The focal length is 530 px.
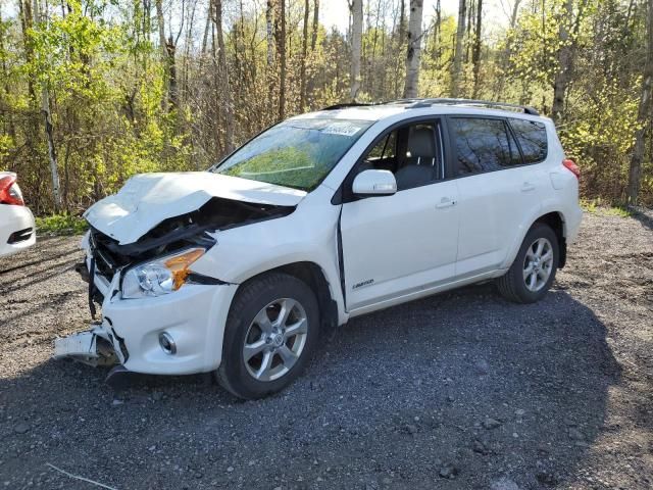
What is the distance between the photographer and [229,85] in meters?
11.9

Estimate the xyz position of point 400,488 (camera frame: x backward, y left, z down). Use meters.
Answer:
(-2.65, -0.37, 1.21)

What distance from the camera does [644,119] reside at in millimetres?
11945

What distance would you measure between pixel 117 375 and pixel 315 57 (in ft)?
45.6

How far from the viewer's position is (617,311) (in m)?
4.99

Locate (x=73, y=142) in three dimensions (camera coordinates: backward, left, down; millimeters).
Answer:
(-11836, 5607, -2277)

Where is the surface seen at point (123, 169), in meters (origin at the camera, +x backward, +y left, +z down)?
(-11.92, 4.53, -1.68)

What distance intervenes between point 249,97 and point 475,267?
9.89 m

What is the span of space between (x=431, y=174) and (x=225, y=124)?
939 centimetres

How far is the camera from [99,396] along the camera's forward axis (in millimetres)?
3430

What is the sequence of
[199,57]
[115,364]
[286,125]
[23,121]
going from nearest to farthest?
[115,364], [286,125], [23,121], [199,57]

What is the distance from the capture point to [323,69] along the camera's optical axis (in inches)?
1019

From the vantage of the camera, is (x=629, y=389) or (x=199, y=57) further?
(x=199, y=57)

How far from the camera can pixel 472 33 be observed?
29.2 m

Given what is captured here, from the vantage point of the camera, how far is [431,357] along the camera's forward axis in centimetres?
399

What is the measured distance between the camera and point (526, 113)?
520 cm

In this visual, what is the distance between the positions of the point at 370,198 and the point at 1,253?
3765 mm

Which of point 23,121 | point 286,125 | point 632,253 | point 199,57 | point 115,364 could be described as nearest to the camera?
point 115,364

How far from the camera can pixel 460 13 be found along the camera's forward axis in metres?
23.1

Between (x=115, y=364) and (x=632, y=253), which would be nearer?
(x=115, y=364)

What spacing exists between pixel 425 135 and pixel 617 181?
13905 mm

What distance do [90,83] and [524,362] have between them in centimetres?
985

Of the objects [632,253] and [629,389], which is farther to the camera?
[632,253]
